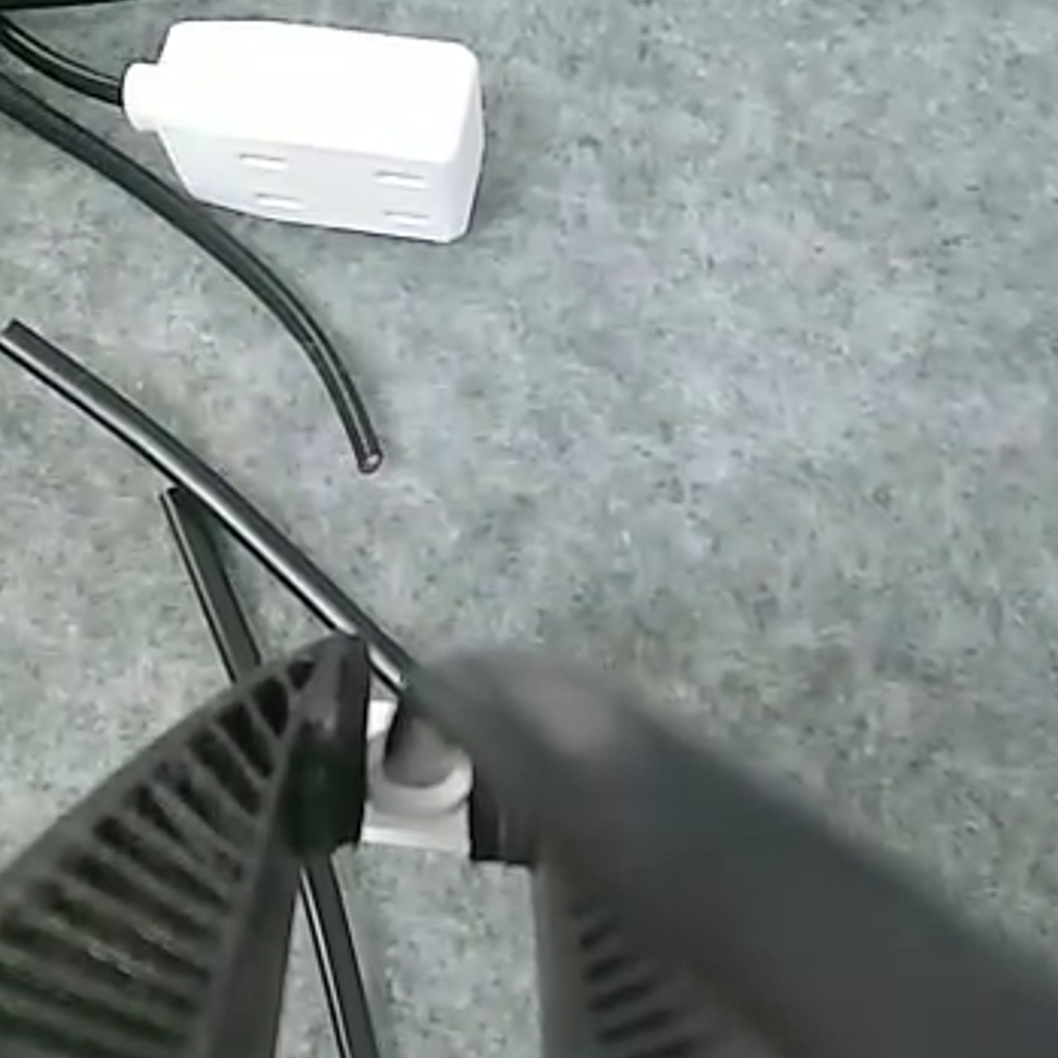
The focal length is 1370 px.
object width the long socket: 3.3 cm
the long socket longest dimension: 5.8 cm
